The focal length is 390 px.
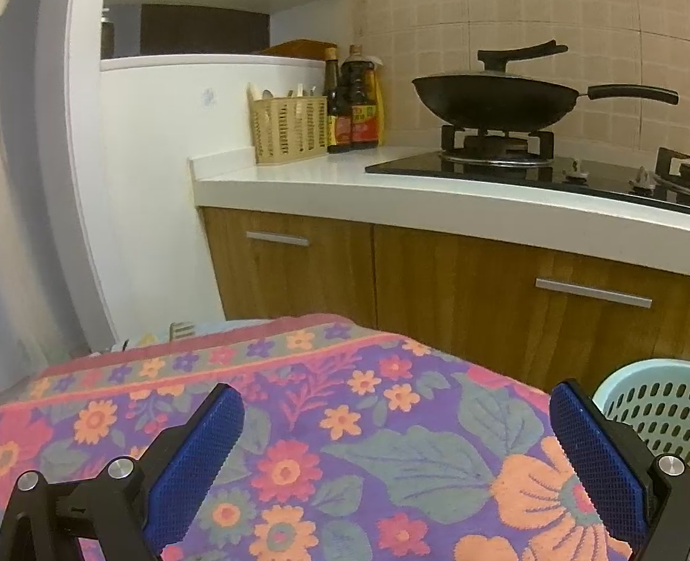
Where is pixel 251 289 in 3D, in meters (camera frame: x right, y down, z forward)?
(-0.183, 0.018, 0.739)

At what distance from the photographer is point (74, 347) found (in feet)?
2.73

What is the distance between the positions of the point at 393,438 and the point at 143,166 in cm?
62.4

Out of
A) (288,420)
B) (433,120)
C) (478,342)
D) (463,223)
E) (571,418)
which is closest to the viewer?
(571,418)

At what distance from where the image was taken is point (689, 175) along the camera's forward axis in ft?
1.45

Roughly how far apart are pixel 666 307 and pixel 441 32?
902 millimetres

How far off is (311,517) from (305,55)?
1031mm

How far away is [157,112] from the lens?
60.1cm

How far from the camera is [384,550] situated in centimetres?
16.8

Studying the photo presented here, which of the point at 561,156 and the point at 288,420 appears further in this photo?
the point at 561,156

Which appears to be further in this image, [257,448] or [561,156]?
[561,156]

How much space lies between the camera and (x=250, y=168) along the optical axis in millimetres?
788

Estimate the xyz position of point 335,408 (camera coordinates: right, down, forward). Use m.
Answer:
(-0.009, 0.095, 0.277)

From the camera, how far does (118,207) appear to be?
583mm

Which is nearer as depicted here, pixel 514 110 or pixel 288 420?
pixel 288 420

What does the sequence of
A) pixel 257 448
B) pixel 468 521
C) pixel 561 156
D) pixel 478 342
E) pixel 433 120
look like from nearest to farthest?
1. pixel 468 521
2. pixel 257 448
3. pixel 478 342
4. pixel 561 156
5. pixel 433 120

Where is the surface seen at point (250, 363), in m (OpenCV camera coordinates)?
(-0.087, 0.075, 0.338)

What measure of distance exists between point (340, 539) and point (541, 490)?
0.12m

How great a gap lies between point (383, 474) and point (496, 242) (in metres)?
0.31

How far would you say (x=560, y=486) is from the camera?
0.18 metres

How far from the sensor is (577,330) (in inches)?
15.98

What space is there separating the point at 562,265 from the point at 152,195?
26.45 inches

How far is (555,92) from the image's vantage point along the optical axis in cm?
50.1
